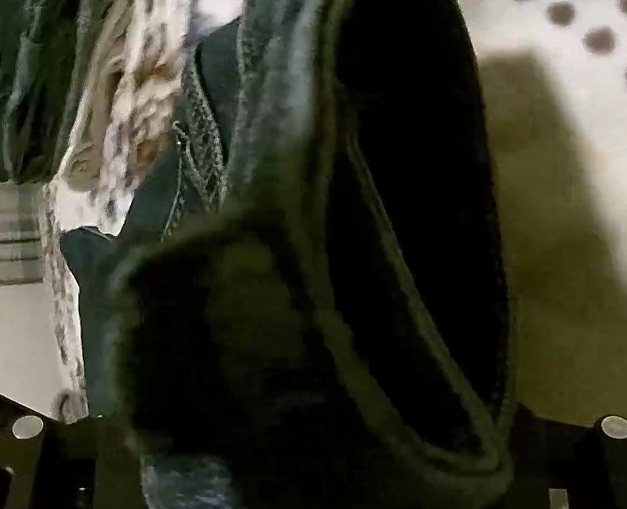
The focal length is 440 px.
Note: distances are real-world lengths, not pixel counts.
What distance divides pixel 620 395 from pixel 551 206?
0.267ft

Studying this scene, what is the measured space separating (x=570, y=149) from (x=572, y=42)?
0.041 m

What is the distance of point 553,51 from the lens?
13.7 centimetres

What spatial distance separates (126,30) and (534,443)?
0.574 metres

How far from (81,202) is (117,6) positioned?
0.438 metres

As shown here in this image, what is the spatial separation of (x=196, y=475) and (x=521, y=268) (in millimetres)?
149

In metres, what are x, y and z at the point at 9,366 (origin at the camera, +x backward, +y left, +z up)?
(-1.438, 1.228, -0.494)

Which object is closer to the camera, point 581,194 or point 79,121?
point 581,194

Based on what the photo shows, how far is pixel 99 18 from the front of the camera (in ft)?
1.429

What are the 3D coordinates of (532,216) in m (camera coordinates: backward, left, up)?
(-0.155, -0.085, 0.013)

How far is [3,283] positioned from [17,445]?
6.575 ft

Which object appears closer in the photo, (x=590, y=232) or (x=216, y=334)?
(x=216, y=334)

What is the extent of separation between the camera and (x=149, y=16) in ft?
1.246

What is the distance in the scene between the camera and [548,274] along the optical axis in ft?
0.502

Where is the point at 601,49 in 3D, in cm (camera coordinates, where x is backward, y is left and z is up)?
(-12.1, -10.5, 7.1)

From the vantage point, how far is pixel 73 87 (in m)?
0.488

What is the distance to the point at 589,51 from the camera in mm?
125

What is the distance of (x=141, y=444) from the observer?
0.168 feet

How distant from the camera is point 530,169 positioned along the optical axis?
15.3cm

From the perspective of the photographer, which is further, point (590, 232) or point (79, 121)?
point (79, 121)

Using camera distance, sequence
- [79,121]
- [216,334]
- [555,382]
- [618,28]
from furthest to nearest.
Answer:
1. [79,121]
2. [555,382]
3. [618,28]
4. [216,334]

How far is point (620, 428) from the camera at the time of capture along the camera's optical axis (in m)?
0.067

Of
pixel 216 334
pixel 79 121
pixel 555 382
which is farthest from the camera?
pixel 79 121
